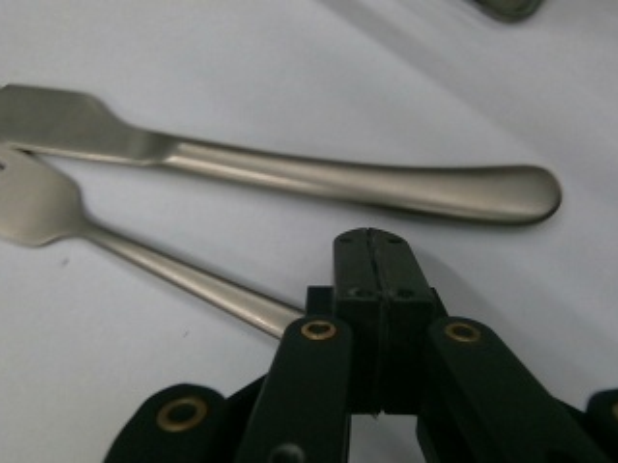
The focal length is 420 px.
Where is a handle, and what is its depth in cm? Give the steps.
Location: (510, 193)
Edges: (185, 170), (561, 198)
Size in the image = √((561 − 185)² + (198 − 170)²) = 377 px
Actual size ≈ 10.5 cm
Depth = focal length × actual size / size in the image = 420 × 10.5 / 377 = 11.7 cm
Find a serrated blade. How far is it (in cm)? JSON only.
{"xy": [47, 120], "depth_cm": 12.4}
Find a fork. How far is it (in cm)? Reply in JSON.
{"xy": [4, 191], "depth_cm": 11.9}
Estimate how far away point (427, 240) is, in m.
0.110
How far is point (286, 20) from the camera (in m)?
0.134
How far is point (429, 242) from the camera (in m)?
0.110
